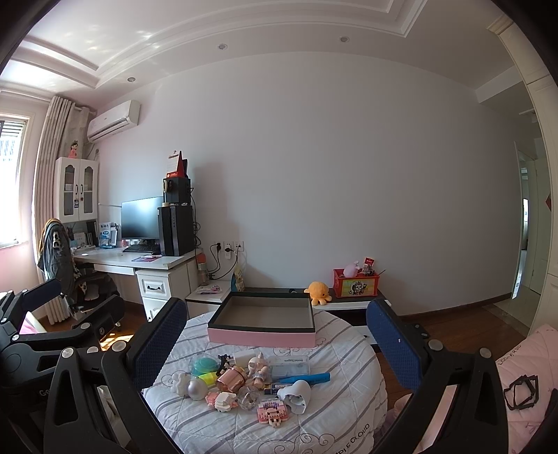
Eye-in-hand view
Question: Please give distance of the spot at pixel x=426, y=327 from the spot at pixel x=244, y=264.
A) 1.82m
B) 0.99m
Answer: A

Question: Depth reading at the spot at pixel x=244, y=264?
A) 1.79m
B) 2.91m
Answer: A

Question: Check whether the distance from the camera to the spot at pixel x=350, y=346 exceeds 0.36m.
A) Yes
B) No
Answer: A

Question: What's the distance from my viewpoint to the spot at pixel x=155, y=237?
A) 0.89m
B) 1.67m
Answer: B

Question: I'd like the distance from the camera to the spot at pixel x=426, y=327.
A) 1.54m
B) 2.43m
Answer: A

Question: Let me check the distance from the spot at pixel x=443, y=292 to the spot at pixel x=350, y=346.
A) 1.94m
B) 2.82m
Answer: A

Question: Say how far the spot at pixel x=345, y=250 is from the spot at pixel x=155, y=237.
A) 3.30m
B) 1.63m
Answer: B

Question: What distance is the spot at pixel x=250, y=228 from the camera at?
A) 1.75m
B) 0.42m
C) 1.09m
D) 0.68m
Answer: A

